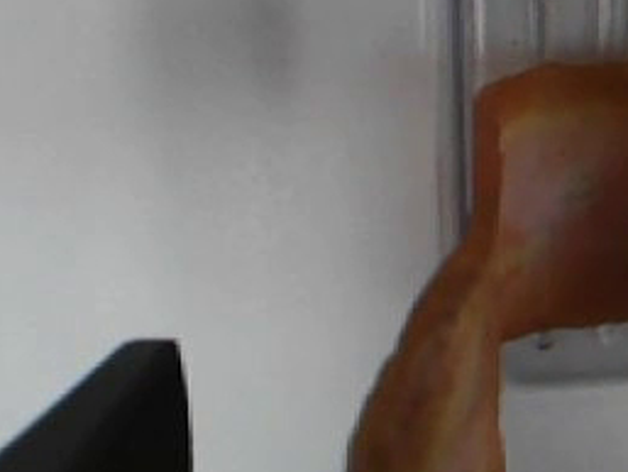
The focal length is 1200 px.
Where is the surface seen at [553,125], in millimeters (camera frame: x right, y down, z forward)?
(36, -16, 177)

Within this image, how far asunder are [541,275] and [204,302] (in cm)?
5.3

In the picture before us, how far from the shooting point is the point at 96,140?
18.7 centimetres

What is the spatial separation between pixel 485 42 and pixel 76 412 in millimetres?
96

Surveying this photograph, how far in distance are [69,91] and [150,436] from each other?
0.285 ft

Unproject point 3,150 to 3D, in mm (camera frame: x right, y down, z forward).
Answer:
(-46, -13, 188)

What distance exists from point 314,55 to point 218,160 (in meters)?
0.022

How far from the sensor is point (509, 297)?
0.185 meters

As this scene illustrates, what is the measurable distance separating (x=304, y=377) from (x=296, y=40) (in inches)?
2.20

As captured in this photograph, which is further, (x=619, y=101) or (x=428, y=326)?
(x=619, y=101)

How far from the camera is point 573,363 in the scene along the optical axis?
0.649ft

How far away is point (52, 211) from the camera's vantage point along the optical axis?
0.191 metres

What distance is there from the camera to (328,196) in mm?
189

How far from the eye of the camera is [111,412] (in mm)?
104

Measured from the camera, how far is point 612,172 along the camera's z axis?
17.9cm

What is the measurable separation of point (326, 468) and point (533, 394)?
0.036m

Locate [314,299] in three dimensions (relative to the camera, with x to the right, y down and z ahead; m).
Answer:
(0.000, 0.010, 0.195)

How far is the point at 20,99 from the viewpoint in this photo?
18.5cm

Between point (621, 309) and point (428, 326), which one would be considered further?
point (621, 309)

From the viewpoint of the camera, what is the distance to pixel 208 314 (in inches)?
7.74
